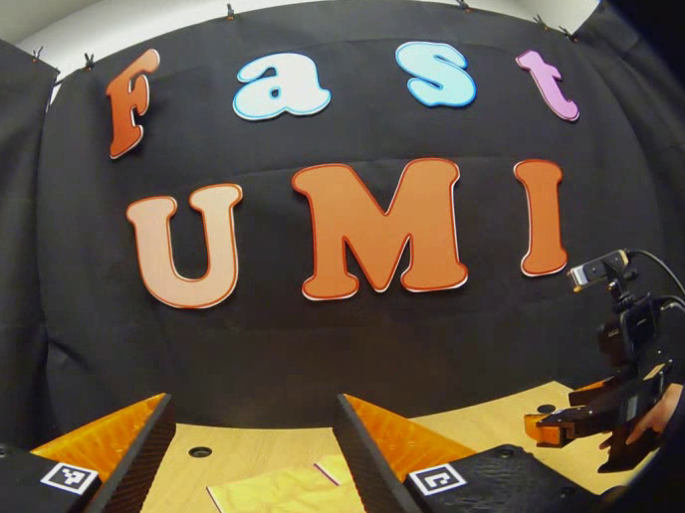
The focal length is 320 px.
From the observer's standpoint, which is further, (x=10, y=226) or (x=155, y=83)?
(x=155, y=83)

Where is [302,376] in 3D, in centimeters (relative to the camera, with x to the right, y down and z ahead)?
(-8.1, 31.7, 69.2)

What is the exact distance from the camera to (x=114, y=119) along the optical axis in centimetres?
66.5

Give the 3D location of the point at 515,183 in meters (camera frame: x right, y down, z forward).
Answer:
(0.441, -0.197, 0.690)

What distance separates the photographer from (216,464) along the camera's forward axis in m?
0.492

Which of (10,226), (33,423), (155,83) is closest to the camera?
(33,423)

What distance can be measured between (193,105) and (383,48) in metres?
0.549

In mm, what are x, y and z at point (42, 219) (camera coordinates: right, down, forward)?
(-842, -134, 605)

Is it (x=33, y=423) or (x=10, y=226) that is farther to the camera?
(x=10, y=226)

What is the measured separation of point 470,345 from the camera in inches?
27.65

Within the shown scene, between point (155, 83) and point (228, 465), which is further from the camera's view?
point (155, 83)

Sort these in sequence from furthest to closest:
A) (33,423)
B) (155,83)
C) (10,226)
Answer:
(155,83) > (10,226) > (33,423)

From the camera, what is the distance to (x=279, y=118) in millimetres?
680

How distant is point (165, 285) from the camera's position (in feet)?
2.184

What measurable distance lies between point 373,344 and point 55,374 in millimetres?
861

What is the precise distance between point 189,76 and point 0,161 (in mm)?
627

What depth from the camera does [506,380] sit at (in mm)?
705

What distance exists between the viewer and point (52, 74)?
2.010ft

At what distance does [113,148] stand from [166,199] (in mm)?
271

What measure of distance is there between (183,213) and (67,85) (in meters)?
0.836

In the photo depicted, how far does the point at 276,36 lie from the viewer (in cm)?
69.7

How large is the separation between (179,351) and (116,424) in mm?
697

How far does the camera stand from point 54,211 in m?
0.614
